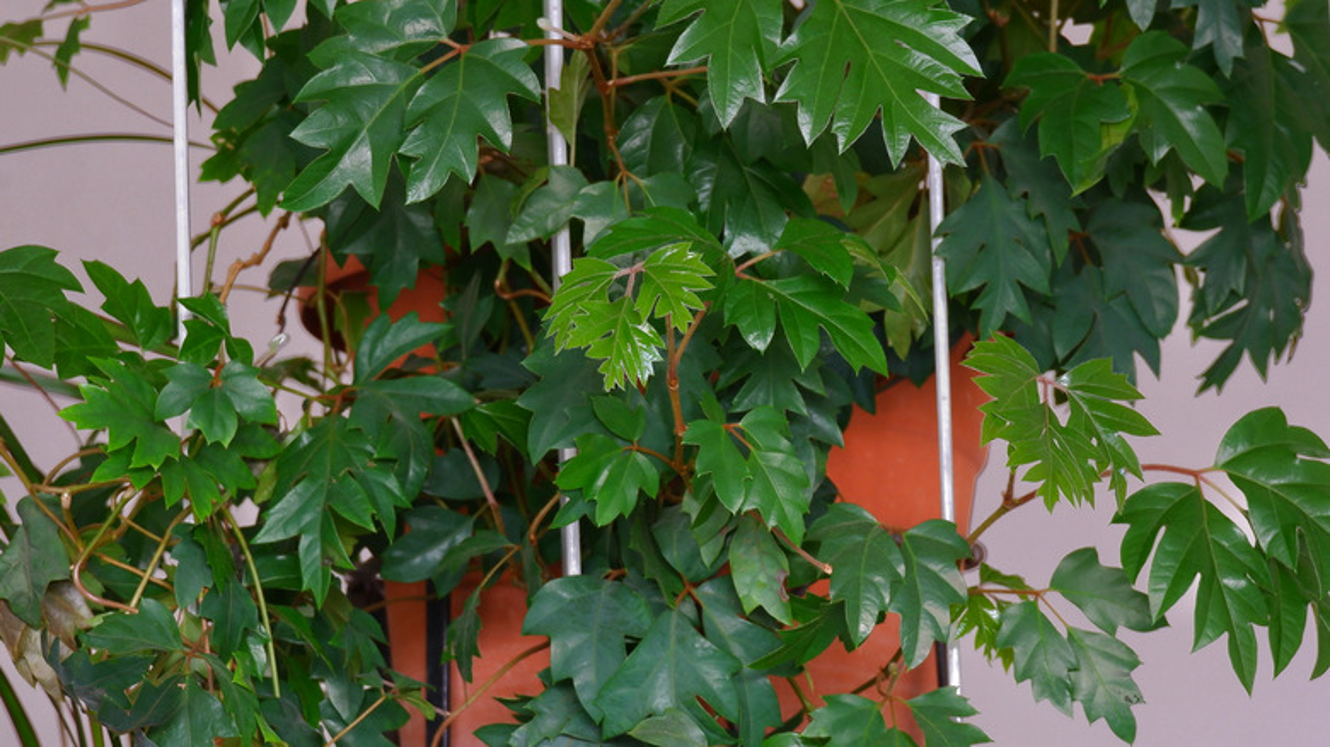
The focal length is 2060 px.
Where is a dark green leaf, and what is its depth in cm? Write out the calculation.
Location: (1199, 563)
Endpoints: (1141, 490), (1255, 672)
Apparent size = √((1255 − 1141)² + (672 − 490)²) = 215 px
True size ≈ 7.2 cm
Distance = focal length × true size ÷ apparent size = 2060 × 7.2 ÷ 215 = 69.0 cm
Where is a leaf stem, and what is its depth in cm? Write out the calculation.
Location: (256, 596)
Endpoints: (227, 507), (280, 698)
Apparent size = √((280 − 227)² + (698 − 507)²) = 198 px
True size ≈ 6.9 cm
Distance = focal length × true size ÷ apparent size = 2060 × 6.9 ÷ 198 = 71.8 cm
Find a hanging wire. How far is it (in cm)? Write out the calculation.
Location: (940, 360)
Endpoints: (930, 94), (955, 688)
Apparent size = √((955 − 930)² + (688 − 94)²) = 595 px
True size ≈ 21.2 cm
Distance = focal length × true size ÷ apparent size = 2060 × 21.2 ÷ 595 = 73.4 cm
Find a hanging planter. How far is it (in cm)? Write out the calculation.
Location: (901, 503)
Endpoints: (850, 691), (965, 336)
Apparent size = √((965 − 850)² + (691 − 336)²) = 373 px
True size ≈ 14.7 cm
Distance = focal length × true size ÷ apparent size = 2060 × 14.7 ÷ 373 = 81.2 cm
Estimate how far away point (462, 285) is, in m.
0.82
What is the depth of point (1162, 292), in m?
0.80
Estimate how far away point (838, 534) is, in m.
0.70
